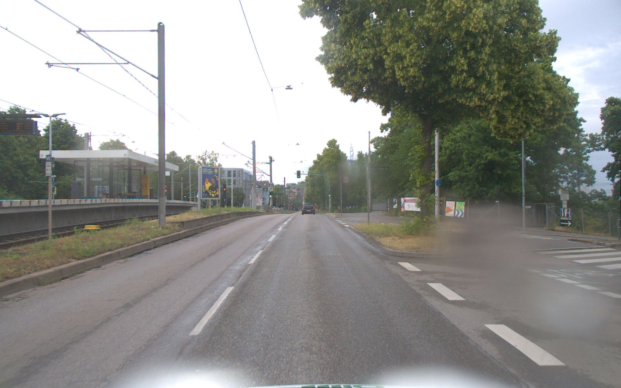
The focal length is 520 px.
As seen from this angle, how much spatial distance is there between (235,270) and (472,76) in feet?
29.2

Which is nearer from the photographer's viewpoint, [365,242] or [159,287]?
[159,287]

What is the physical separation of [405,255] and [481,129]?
77.7 ft

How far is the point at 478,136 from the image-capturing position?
34593 millimetres

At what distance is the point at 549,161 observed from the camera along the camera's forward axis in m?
35.1

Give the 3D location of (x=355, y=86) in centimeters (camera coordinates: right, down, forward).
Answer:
(120, -295, 1547)

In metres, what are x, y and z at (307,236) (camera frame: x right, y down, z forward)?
(-0.31, 1.60, 19.08)

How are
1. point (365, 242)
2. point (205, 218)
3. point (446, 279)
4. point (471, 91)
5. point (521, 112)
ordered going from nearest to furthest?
point (446, 279)
point (471, 91)
point (521, 112)
point (365, 242)
point (205, 218)

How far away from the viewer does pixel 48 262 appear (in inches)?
393

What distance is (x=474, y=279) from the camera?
30.8ft

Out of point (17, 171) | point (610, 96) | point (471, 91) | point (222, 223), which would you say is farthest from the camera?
point (17, 171)

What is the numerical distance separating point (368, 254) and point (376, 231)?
257 inches

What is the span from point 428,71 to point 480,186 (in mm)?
20792

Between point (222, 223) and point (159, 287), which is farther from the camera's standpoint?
point (222, 223)

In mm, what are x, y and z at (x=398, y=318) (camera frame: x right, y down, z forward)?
(1030, 1516, 6496)

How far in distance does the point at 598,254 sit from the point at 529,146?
70.1ft

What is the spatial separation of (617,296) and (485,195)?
27464 millimetres

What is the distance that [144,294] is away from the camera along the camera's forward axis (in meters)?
7.98

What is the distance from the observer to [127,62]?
766 inches

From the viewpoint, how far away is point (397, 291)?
26.8ft

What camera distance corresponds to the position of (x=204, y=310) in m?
6.84

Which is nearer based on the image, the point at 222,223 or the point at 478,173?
the point at 222,223

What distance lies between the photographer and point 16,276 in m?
8.65
